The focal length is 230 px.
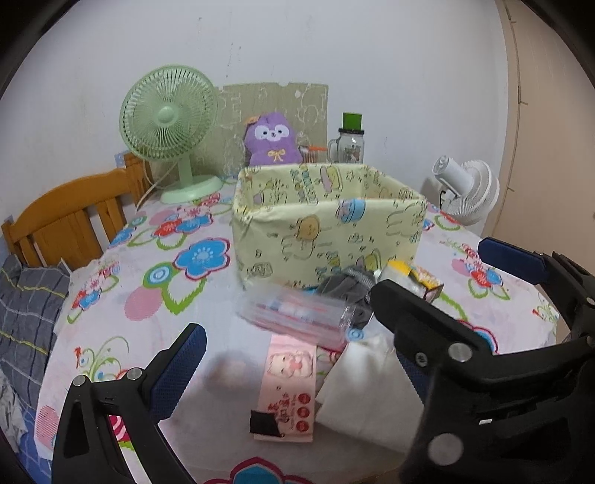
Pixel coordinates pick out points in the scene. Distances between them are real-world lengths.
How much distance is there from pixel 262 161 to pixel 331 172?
0.27m

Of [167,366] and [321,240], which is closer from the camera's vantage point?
[167,366]

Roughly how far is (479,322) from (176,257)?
1.309ft

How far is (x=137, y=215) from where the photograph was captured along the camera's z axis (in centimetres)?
43.3

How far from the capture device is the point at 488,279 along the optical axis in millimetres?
247

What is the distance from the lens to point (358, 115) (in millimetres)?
501

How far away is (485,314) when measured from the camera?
19.9cm

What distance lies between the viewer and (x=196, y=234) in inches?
13.59

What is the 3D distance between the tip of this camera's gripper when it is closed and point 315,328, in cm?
4.5

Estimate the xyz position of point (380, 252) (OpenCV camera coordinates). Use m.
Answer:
(0.085, -0.008, 0.230)

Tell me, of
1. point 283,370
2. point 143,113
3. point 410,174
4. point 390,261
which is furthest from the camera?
point 410,174

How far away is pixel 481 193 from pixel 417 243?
25.51 inches

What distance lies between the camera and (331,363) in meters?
0.17

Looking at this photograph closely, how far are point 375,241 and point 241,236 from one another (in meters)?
0.13

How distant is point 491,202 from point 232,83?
91.3 centimetres

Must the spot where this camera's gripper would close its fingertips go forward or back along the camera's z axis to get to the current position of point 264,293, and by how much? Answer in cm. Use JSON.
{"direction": "forward", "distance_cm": 6.3}

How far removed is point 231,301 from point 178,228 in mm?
224

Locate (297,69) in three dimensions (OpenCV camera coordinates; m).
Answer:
(-0.006, -0.556, 0.498)

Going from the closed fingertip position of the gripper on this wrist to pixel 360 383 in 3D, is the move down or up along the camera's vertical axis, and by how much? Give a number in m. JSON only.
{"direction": "down", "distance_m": 0.047}

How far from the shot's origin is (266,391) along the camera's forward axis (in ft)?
0.47

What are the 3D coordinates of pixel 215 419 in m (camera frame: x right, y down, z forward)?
(-0.062, 0.116, 0.129)

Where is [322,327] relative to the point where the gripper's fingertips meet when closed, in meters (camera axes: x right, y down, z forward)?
(0.017, 0.016, 0.037)

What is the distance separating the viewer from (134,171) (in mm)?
498

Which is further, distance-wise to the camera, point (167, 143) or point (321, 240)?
point (167, 143)

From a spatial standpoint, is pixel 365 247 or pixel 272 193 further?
pixel 272 193

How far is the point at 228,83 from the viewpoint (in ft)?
1.57

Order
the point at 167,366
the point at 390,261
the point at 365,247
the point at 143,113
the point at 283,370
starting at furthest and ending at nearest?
the point at 143,113
the point at 365,247
the point at 390,261
the point at 283,370
the point at 167,366
